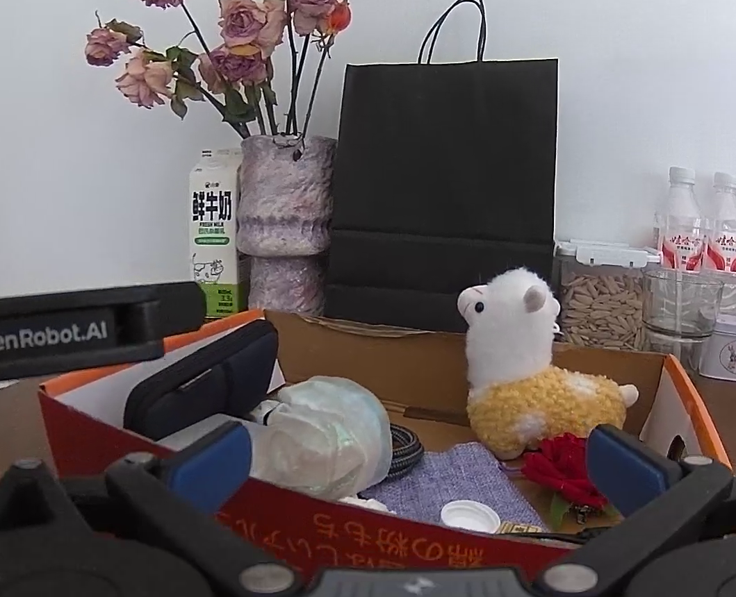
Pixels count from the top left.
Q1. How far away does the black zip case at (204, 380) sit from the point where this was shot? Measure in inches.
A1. 11.3 in

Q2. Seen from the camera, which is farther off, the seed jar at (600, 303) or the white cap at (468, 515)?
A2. The seed jar

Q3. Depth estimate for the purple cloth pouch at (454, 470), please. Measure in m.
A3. 0.293 m

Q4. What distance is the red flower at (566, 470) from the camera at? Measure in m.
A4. 0.255 m

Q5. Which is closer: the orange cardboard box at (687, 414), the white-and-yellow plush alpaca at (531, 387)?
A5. The orange cardboard box

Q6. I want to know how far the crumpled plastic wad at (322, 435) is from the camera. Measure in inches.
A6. 8.6 in

